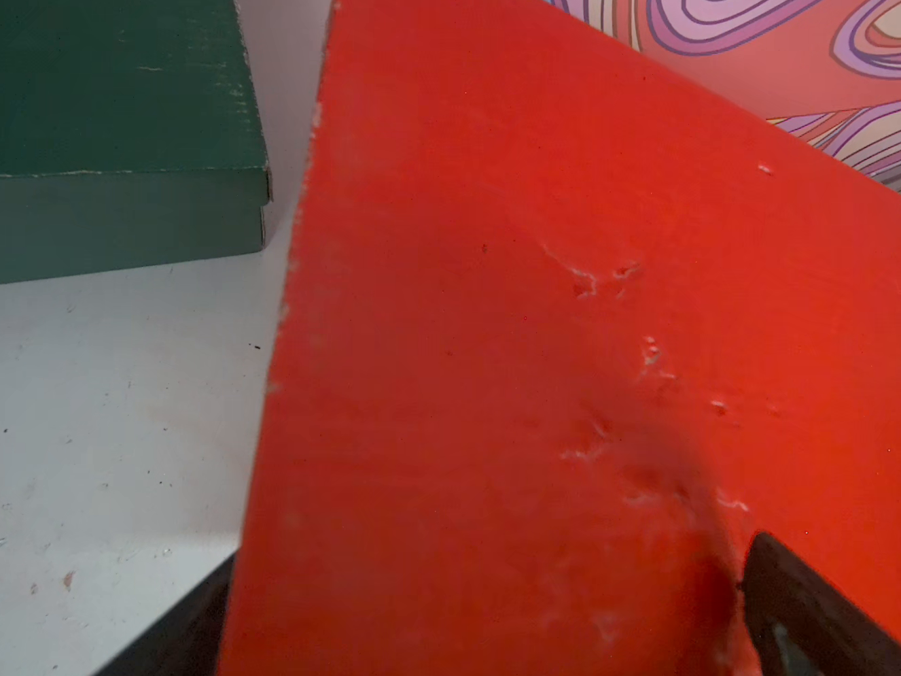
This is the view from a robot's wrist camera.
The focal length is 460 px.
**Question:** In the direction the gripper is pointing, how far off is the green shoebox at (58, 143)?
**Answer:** About 4.3 inches.

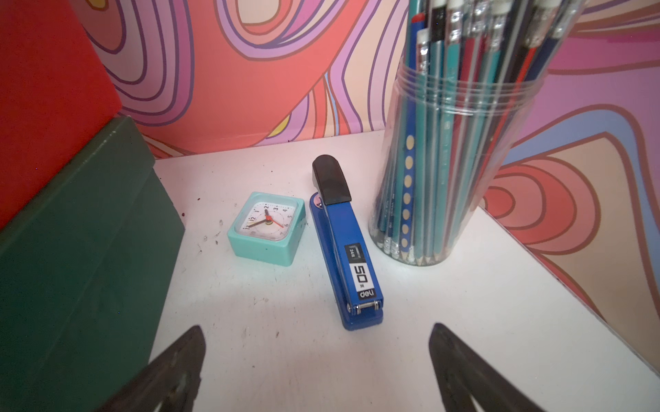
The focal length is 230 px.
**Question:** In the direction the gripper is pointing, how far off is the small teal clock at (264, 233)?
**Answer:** About 4.6 inches.

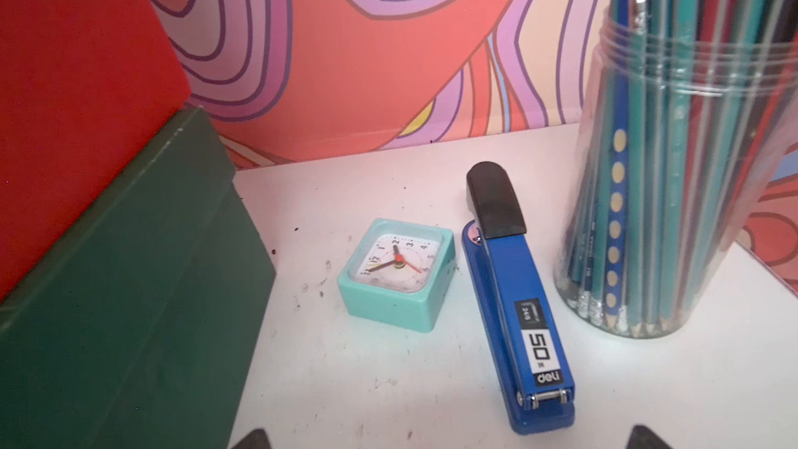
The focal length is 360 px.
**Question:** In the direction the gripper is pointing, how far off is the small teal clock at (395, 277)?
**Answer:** About 5.0 inches.

